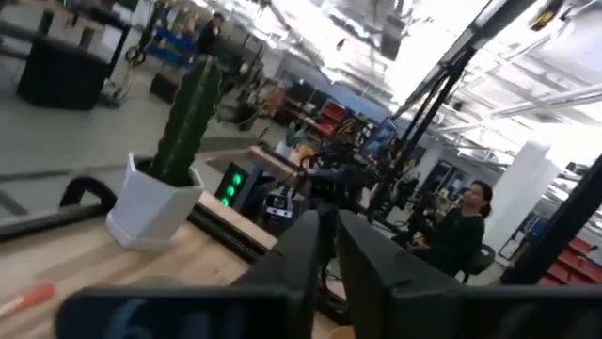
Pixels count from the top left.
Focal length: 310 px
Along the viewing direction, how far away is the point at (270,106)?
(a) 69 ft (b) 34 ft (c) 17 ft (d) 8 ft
c
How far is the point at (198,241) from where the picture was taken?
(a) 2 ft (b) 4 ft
a
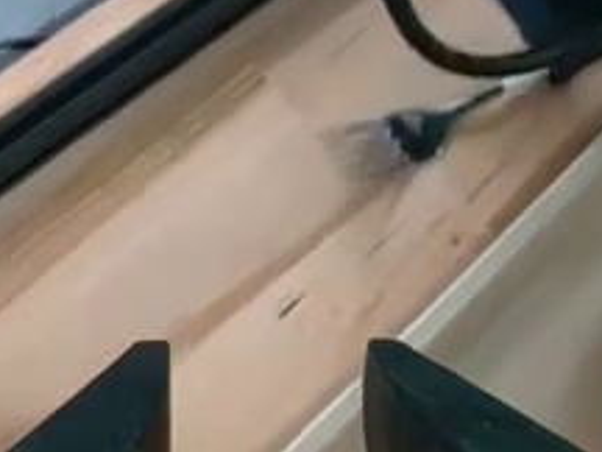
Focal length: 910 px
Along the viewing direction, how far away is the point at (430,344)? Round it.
1 ft.
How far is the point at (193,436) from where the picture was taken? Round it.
1 ft.
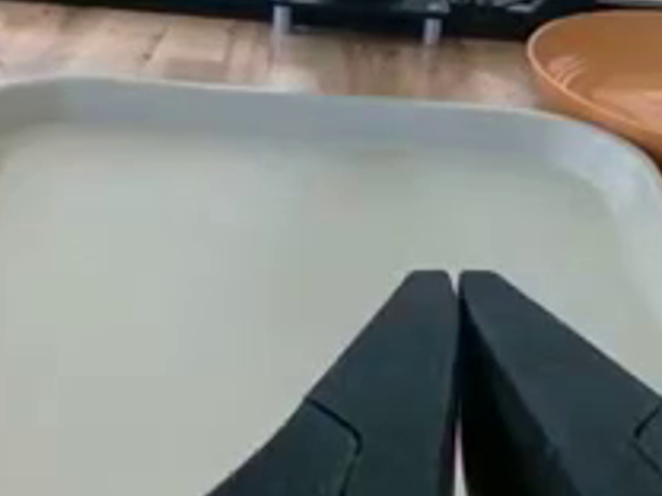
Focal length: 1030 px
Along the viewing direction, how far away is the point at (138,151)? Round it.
2 ft.
